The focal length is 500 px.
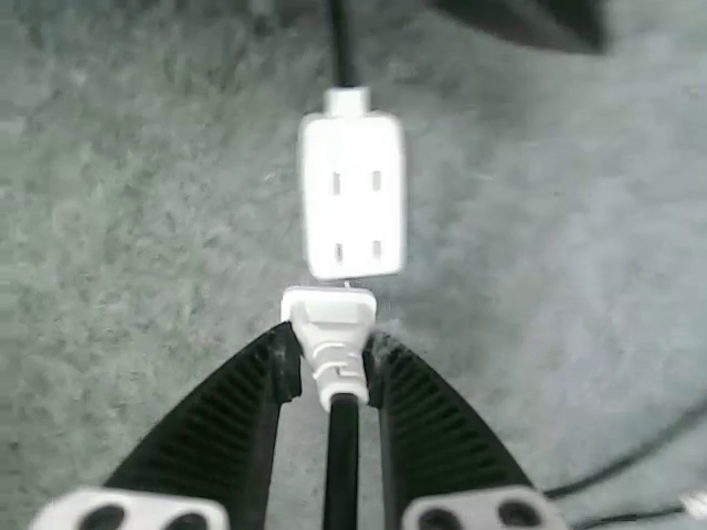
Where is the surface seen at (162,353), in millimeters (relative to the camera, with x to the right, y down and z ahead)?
(-72, 32, 178)

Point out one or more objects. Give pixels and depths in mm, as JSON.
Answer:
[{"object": "white outlet block", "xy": [354, 210], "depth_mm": 155}, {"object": "white two-prong plug", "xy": [329, 322], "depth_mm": 126}]

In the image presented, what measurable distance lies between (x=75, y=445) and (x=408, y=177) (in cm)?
15.6

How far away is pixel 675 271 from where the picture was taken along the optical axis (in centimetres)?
20.9

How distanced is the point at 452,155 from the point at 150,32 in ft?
0.327

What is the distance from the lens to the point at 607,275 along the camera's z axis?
203 millimetres

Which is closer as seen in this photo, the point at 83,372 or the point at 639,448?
the point at 83,372

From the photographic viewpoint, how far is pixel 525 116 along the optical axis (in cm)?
17.2

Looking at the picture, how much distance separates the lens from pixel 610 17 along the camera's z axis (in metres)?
0.166

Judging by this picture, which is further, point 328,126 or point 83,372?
point 83,372

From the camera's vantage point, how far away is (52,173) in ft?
0.492

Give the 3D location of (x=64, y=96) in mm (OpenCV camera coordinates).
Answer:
(-86, -49, 143)

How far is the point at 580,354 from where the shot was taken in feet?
0.706

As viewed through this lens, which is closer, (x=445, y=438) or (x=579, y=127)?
(x=445, y=438)

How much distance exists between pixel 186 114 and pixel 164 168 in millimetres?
18

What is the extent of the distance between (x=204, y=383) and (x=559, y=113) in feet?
0.478

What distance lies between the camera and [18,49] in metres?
0.137

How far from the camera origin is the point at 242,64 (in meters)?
0.149
